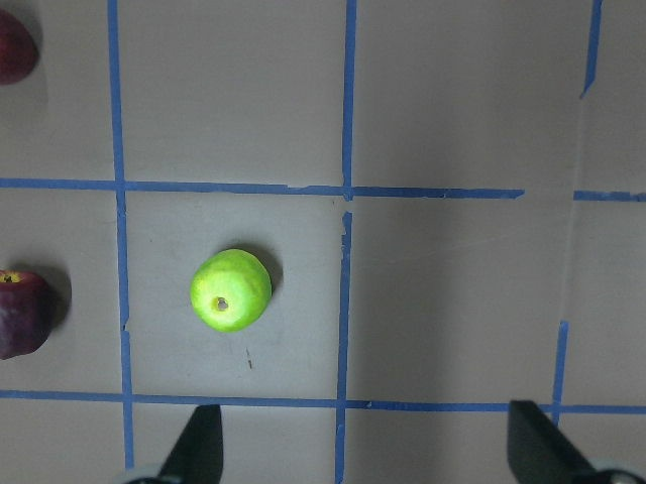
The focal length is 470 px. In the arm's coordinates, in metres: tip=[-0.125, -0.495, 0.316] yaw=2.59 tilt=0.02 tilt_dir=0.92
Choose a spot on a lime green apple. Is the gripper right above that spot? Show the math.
Lime green apple: at (232, 284)
Where the gripper would land: (340, 255)
Gap right in the picture ≈ -0.104 m
Gap up in the picture ≈ -0.017 m
Picture right, in the arm's axes = (cos(yaw), sin(yaw)) = (cos(2.59), sin(2.59)) = (-0.852, 0.524)
Picture up, in the arm's axes = (-sin(yaw), cos(yaw)) = (-0.524, -0.852)
Move = gap right × picture right + gap up × picture up = -0.104 × (-0.852, 0.524) + (-0.017) × (-0.524, -0.852) = (0.098, -0.040) m
Goal = tip + move = (-0.125, -0.495) + (0.098, -0.040) = (-0.027, -0.535) m
Distance to move = √(0.098² + (-0.040)²) = 0.106 m
Lined up (within 0.02 m)? 0.106 ≥ 0.02, so no
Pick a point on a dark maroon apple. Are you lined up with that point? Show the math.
Dark maroon apple: at (27, 305)
Where the gripper would land: (340, 255)
Gap right in the picture ≈ -0.312 m
Gap up in the picture ≈ -0.037 m
Picture right, in the arm's axes = (cos(yaw), sin(yaw)) = (cos(2.59), sin(2.59)) = (-0.852, 0.524)
Picture up, in the arm's axes = (-sin(yaw), cos(yaw)) = (-0.524, -0.852)
Move = gap right × picture right + gap up × picture up = -0.312 × (-0.852, 0.524) + (-0.037) × (-0.524, -0.852) = (0.285, -0.132) m
Goal = tip + move = (-0.125, -0.495) + (0.285, -0.132) = (0.160, -0.627) m
Distance to move = √(0.285² + (-0.132)²) = 0.314 m
Lined up (within 0.02 m)? 0.314 ≥ 0.02, so no
